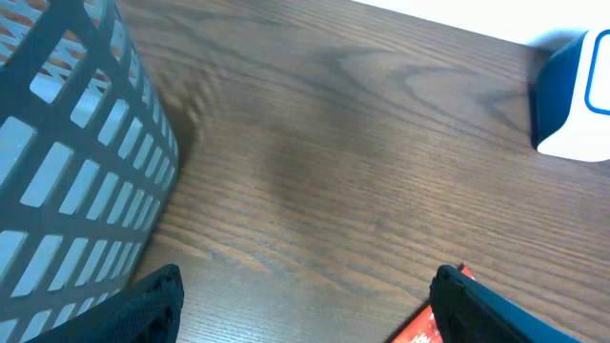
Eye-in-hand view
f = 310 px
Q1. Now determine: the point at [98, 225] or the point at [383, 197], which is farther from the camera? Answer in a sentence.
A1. The more distant is the point at [383, 197].

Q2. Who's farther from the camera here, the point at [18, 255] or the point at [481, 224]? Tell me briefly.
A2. The point at [481, 224].

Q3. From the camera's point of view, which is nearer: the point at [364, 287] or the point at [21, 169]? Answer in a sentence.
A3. That's the point at [21, 169].

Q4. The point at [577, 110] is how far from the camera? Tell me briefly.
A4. Looks like 312 millimetres.

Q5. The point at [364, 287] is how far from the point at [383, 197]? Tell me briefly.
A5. 94 millimetres

